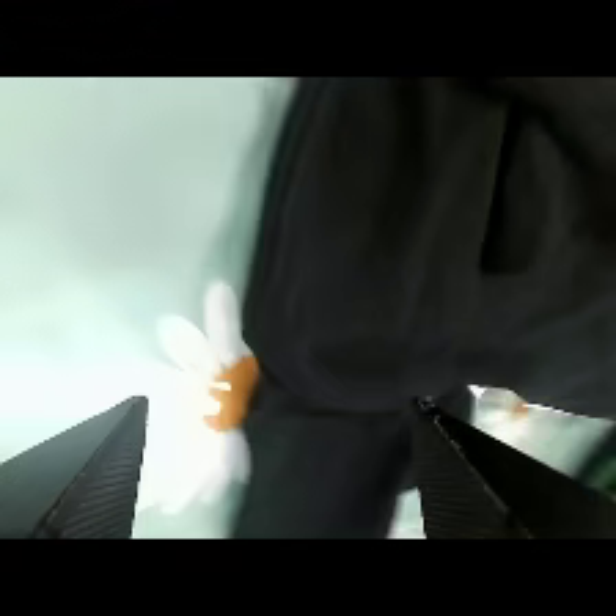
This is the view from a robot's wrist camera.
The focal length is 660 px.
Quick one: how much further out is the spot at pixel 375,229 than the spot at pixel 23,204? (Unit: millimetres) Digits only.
98
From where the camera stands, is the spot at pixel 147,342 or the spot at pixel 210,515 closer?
spot at pixel 147,342
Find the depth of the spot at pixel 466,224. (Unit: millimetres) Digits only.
302
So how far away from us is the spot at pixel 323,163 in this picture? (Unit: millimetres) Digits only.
230
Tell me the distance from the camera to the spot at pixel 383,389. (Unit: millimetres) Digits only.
318
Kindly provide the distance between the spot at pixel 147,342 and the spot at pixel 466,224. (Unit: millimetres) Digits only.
161
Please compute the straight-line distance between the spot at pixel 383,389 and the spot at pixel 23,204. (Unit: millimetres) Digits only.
197
